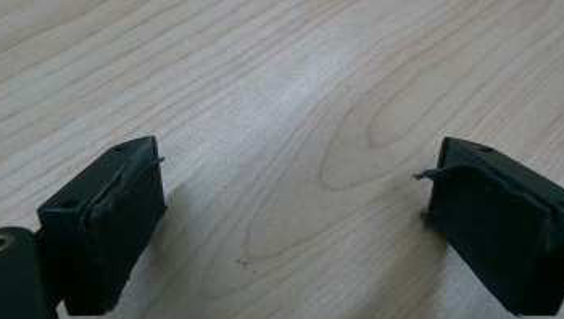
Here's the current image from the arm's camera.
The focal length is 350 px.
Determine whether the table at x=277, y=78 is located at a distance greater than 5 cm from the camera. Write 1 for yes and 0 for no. 1
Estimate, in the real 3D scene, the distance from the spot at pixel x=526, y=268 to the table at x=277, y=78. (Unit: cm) approximately 8.8 cm
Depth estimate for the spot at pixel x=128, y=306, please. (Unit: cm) approximately 8.8 cm
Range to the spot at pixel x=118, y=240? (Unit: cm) approximately 6.7 cm
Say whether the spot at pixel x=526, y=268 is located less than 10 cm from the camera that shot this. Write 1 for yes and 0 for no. 1
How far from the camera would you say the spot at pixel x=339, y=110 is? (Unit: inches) approximately 4.6 in
